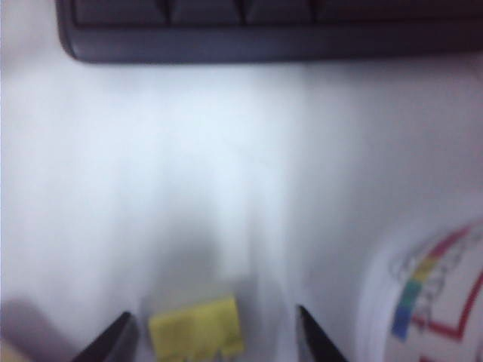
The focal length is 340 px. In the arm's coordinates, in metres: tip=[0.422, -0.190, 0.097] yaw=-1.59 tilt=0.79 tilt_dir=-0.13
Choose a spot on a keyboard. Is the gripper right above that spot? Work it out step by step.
Keyboard: at (99, 30)
Going straight down, the gripper lands at: (214, 317)
Error right in the picture: about -0.040 m
Error up in the picture: about 0.084 m
Picture right, in the arm's axes = (cos(yaw), sin(yaw)) = (cos(-1.59), sin(-1.59)) = (-0.019, -1.000)
Picture up, in the arm's axes = (-sin(yaw), cos(yaw)) = (1.000, -0.019)
Move = error right * picture right + error up * picture up = -0.040 * (-0.019, -1.000) + 0.084 * (1.000, -0.019) = (0.085, 0.038) m
Target = tip + move = (0.422, -0.190) + (0.085, 0.038) = (0.507, -0.152) m
Distance to move = sqrt(0.085^2 + 0.038^2) = 0.093 m
Lined up (within 0.02 m)? 0.093 >= 0.02, so no
